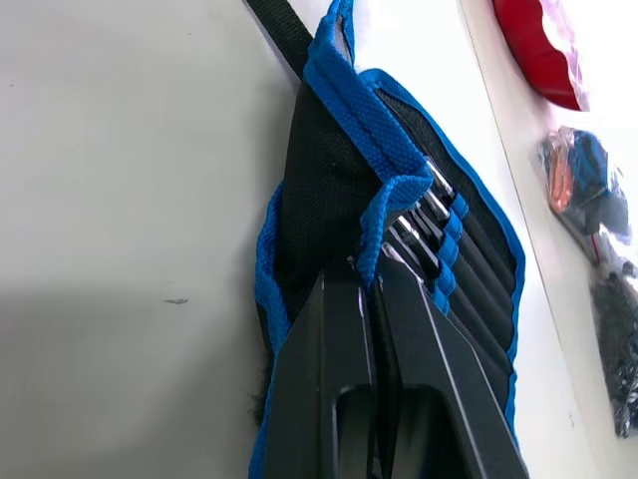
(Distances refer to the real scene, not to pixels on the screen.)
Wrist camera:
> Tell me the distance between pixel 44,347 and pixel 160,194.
4 centimeters
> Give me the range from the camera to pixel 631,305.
35 centimeters
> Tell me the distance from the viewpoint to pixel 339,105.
11 centimeters
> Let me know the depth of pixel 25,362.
8 centimeters
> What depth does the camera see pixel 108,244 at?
9 centimeters
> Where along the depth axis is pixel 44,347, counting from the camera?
8 centimeters
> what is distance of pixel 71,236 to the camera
9 centimeters
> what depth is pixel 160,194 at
10 centimeters
